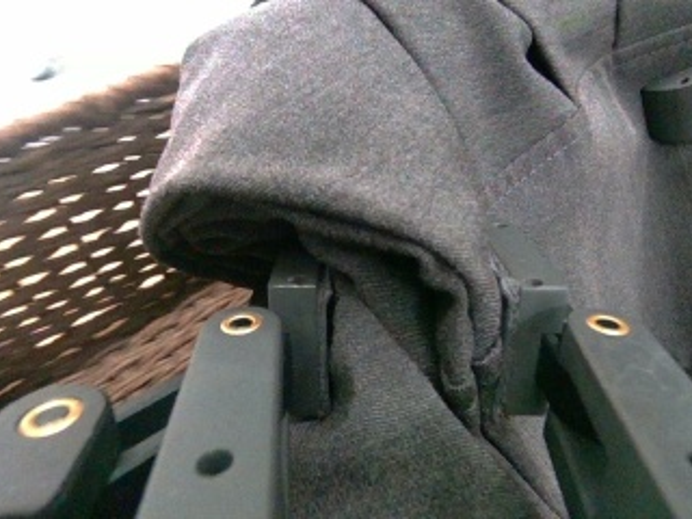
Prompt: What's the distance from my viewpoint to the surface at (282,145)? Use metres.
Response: 0.08 m

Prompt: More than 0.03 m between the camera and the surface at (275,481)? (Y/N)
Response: Y

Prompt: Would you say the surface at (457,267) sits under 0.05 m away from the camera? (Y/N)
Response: N

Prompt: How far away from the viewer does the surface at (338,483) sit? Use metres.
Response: 0.08 m

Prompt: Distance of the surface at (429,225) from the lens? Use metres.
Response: 0.08 m

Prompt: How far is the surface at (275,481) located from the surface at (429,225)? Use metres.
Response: 0.05 m

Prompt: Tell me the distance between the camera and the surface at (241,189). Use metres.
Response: 0.08 m

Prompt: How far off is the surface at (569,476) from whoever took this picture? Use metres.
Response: 0.07 m

